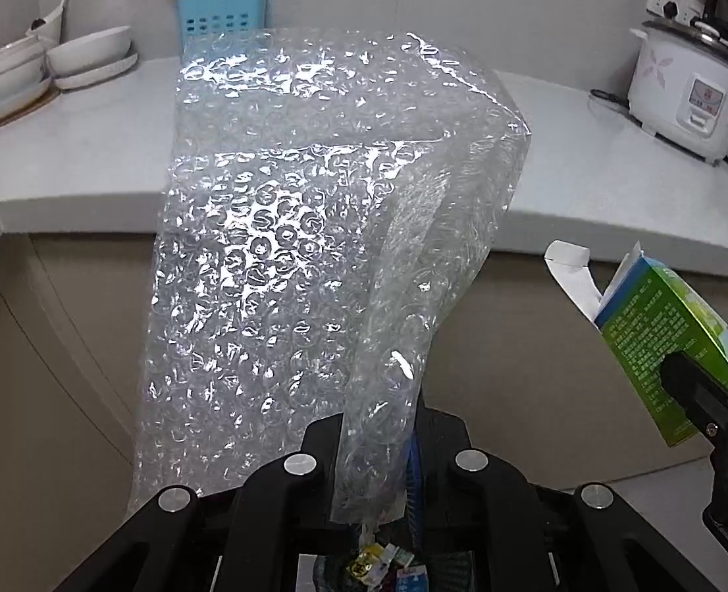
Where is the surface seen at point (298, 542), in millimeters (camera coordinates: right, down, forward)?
(-13, 47, 66)

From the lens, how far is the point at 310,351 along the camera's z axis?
143mm

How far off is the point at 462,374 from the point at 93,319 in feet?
1.438

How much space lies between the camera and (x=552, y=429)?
57.2cm

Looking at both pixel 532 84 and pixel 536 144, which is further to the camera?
pixel 532 84

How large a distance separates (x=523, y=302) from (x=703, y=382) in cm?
26.5

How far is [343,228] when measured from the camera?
6.56 inches

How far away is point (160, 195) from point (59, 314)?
26.8 cm

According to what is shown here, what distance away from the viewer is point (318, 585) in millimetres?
551

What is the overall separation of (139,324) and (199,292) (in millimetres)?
305

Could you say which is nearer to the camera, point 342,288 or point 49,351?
point 342,288

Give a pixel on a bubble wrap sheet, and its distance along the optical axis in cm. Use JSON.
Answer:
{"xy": [320, 226], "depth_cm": 16.7}

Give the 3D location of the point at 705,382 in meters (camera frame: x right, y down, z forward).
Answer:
(0.128, 0.033, 0.110)

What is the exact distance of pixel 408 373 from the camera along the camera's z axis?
0.091m

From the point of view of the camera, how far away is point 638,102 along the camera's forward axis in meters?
0.542

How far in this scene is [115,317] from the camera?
0.394 metres

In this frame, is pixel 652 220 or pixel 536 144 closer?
pixel 652 220

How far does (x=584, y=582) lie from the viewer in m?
0.048
